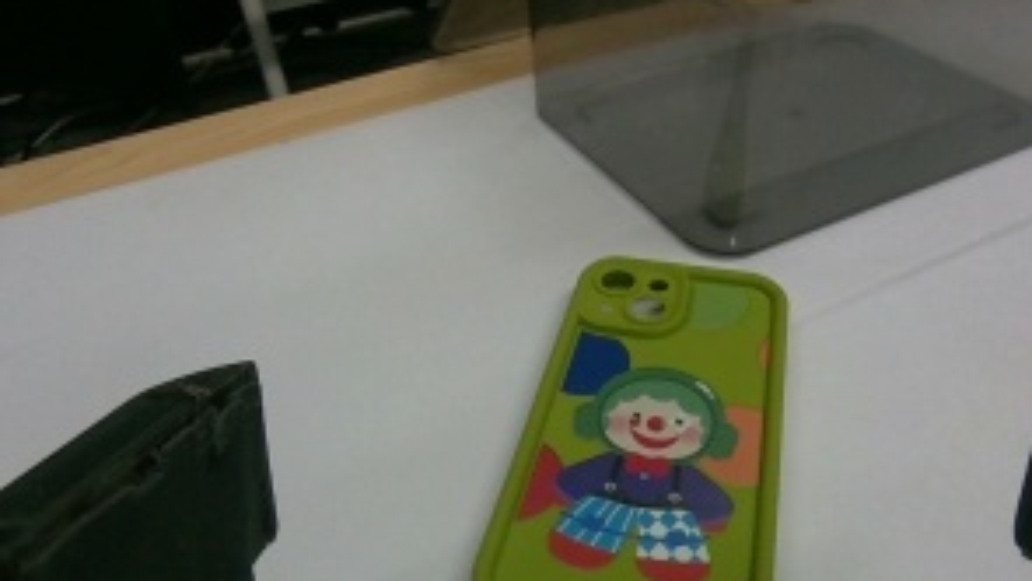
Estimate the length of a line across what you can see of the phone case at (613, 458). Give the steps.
Physical size ≈ 7.4 cm
Endpoints: (522, 438), (775, 494)
Apparent size = √((775 - 522)² + (494 - 438)²) = 259 px
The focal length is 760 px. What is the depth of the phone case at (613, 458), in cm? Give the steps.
Distance = focal length · physical size / apparent size = 760 · 7.4 / 259 = 21.7 cm
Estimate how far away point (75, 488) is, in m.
0.062
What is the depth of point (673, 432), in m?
0.228
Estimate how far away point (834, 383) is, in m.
0.256
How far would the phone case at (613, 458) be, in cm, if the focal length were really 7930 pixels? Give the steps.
Distance = focal length · physical size / apparent size = 7930 · 7.4 / 259 = 226.6 cm
